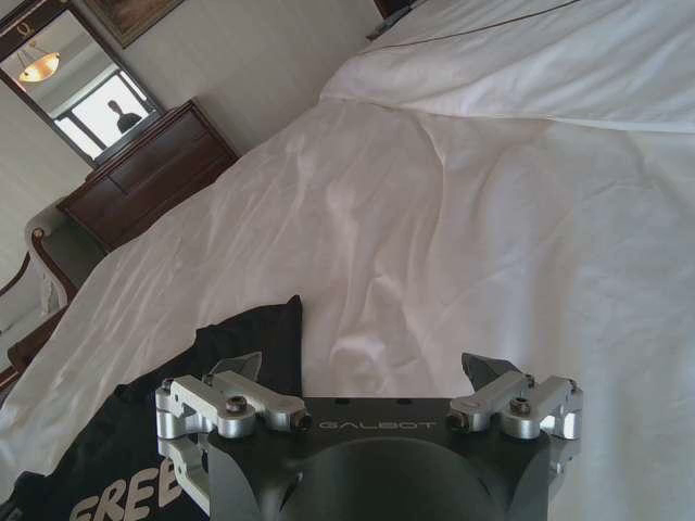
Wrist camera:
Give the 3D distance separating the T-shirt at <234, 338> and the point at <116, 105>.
123.7 inches
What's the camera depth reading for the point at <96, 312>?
44.9 inches
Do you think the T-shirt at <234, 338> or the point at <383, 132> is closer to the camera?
the T-shirt at <234, 338>
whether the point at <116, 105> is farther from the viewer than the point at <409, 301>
yes
